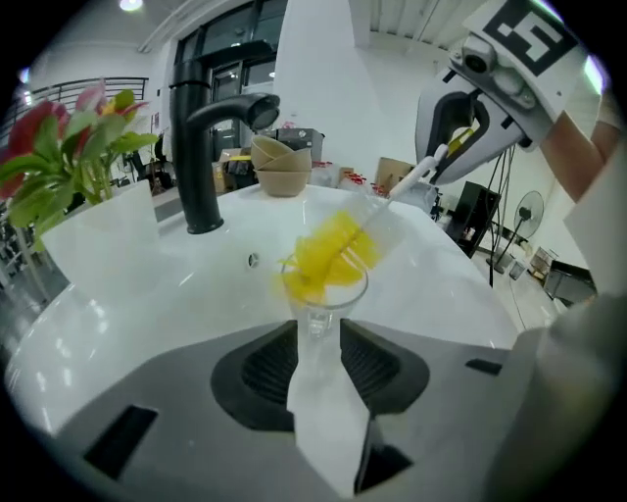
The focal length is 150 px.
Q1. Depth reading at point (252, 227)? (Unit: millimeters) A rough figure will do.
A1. 171 millimeters, roughly.

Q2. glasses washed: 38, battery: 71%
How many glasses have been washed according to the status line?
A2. 38 glasses have been washed.

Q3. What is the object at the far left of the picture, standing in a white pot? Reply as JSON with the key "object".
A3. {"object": "plant with red flowers"}

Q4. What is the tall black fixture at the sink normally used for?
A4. It is used to supply running water for washing.

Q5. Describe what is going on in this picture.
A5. A gripper holds a clear glass over a white sink while a second hand-held gripper works a yellow cleaning brush at its opening.

